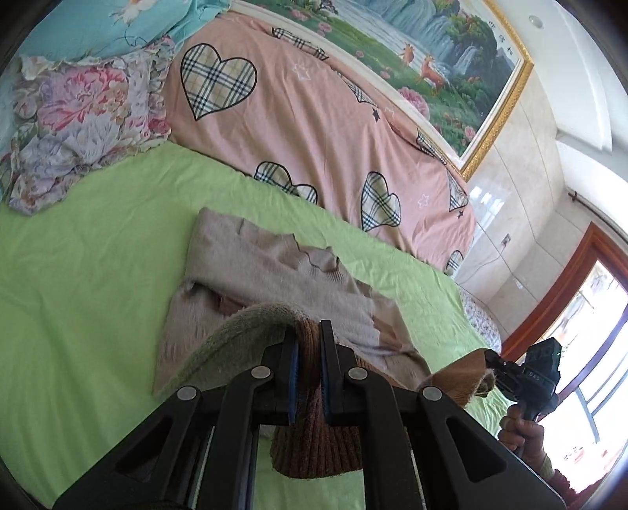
more remote of the point at (211, 88) and the point at (404, 187)	point at (404, 187)
small beige knitted sweater in frame	true
